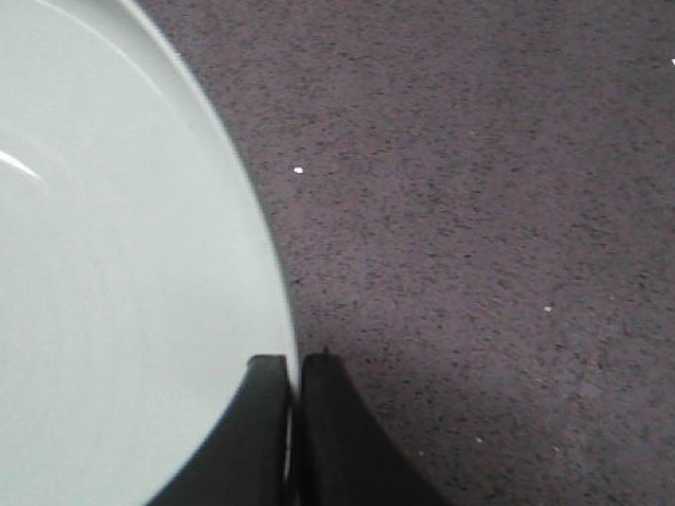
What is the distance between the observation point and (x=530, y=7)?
50.9 cm

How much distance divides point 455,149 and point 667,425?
19.6 cm

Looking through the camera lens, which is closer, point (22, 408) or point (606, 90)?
point (22, 408)

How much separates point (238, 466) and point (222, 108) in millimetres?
429

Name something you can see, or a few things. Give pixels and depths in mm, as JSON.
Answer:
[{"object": "plate", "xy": [26, 296], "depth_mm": 164}]

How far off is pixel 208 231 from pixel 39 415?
60 mm

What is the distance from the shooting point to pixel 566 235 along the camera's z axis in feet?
1.367

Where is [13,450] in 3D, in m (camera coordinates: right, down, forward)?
(-0.076, 0.047, 0.166)

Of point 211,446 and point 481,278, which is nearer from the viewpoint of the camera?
point 211,446

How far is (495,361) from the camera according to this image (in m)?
0.381

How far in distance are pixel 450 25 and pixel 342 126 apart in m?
0.116

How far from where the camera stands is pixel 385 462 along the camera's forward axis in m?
0.085

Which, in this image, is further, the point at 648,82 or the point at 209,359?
the point at 648,82

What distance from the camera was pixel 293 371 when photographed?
0.111 meters

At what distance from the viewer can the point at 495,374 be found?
37.8 centimetres

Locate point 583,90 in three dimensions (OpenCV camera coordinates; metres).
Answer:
(0.159, -0.106, 0.469)

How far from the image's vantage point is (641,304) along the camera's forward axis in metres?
0.391

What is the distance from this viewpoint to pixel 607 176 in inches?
17.12
